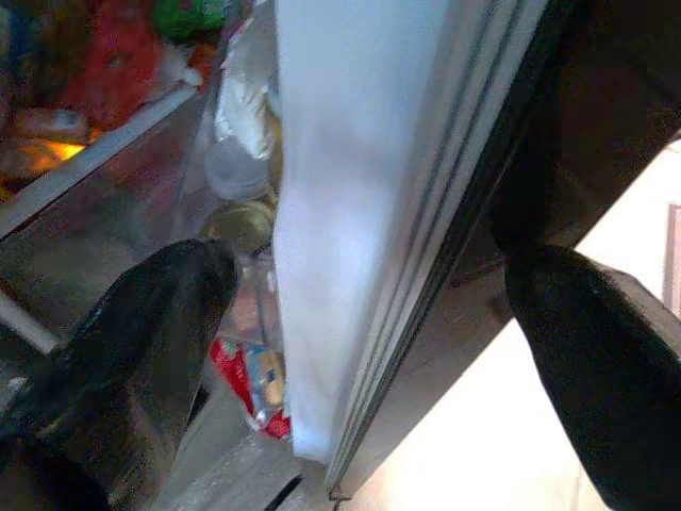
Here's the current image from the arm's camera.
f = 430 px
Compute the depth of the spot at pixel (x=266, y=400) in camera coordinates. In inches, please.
20.6 in

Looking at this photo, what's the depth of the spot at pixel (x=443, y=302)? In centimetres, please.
10.9 cm

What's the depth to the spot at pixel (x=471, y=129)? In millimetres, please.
75 mm

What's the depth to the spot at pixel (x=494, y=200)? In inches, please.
3.2 in

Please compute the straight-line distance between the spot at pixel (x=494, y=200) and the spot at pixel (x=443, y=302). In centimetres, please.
3.6 cm

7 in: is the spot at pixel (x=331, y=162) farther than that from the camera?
no

